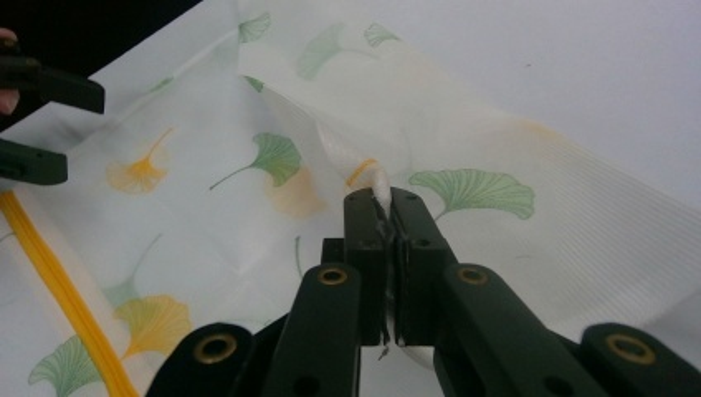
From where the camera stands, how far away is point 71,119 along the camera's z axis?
308 mm

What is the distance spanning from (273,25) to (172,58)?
0.328 ft

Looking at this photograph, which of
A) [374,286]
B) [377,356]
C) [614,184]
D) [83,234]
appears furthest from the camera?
[83,234]

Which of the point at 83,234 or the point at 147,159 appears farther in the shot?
the point at 147,159

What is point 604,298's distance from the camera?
14.6 cm

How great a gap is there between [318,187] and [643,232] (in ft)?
0.524

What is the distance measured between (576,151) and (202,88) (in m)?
0.272

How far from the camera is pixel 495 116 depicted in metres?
0.214

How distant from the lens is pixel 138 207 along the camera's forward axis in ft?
0.774

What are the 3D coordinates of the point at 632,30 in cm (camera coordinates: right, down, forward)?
(18.4, -10.9, 23.2)

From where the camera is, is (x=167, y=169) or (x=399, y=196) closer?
(x=399, y=196)

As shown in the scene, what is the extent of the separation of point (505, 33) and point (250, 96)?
19.3 centimetres

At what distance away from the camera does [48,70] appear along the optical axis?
0.248m

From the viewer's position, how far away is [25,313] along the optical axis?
20.6 cm

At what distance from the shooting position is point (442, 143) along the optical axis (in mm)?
210

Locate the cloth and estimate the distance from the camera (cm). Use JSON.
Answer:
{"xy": [248, 240], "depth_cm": 20.2}

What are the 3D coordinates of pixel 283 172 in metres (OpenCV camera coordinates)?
(-0.041, -0.016, 0.225)

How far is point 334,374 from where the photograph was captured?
0.165ft
